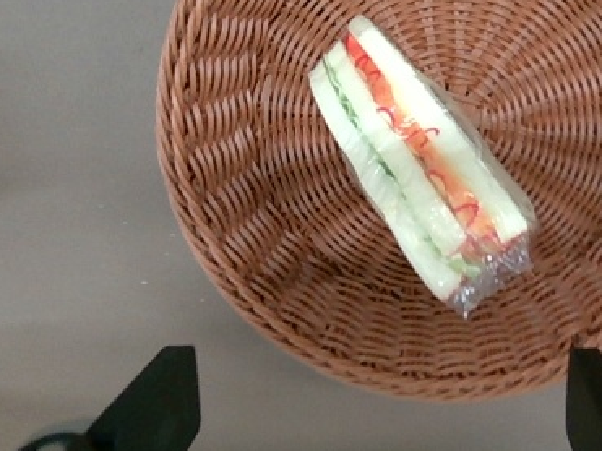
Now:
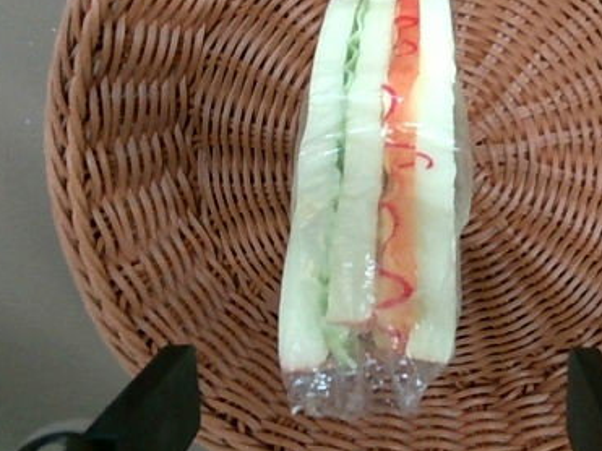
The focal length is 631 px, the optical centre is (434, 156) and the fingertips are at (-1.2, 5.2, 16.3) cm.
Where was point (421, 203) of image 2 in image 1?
[447, 155]
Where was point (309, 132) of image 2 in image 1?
[357, 167]
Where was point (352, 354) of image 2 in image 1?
[472, 264]
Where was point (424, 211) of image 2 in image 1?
[452, 158]
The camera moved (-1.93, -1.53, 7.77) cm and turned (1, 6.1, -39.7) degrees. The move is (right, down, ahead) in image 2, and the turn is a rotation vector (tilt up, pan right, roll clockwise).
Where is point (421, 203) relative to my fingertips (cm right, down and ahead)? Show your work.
Match in image 1: (447, 155)
Lens distortion: small
With the camera's turn undone = (447, 155) rotated by (-1, -6.1, 39.7) degrees = (379, 151)
Shift in y = 151 - 203 = -52 px
Pixels from centre = 151 - 156 = -5 px
Depth = (focal length * move down - pixels from centre * move ahead) / shift = (631 * (-1.53) - (-5) * 7.77) / (-52) = (-965.43 - (-38.85)) / (-52) = -926.58 / (-52) = 17.8 cm
Right of the camera = (x - centre x) * depth / focal length = (421 - 434) * 17.8 / 631 = -0.4 cm
Down from the camera = (y - centre y) * depth / focal length = (203 - 156) * 17.8 / 631 = 1.3 cm
Offset = (right, down, depth) - fingertips = (-0.4, 1.3, 17.8) - (-1.2, 5.2, 16.3) = (0.8, -3.9, 1.5) cm
Would the fingertips close on that exact spot? no
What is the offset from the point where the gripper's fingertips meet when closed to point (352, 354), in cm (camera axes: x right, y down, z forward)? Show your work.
Match in image 1: (472, 264)
Lens distortion: small
With the camera's turn undone = (472, 264) rotated by (-1, -6.1, 39.7) degrees = (328, 252)
Shift in y = 252 - 354 = -102 px
Pixels from centre = 252 - 156 = 96 px
Depth = (focal length * move down - pixels from centre * move ahead) / shift = (631 * (-1.53) - 96 * 7.77) / (-102) = (-965.43 - 745.92) / (-102) = -1711.35 / (-102) = 16.8 cm
Right of the camera = (x - centre x) * depth / focal length = (352 - 434) * 16.8 / 631 = -2.2 cm
Down from the camera = (y - centre y) * depth / focal length = (354 - 156) * 16.8 / 631 = 5.3 cm
Offset = (right, down, depth) - fingertips = (-2.2, 5.3, 16.8) - (-1.2, 5.2, 16.3) = (-1.0, 0.1, 0.5) cm
Would the fingertips close on that exact spot? yes
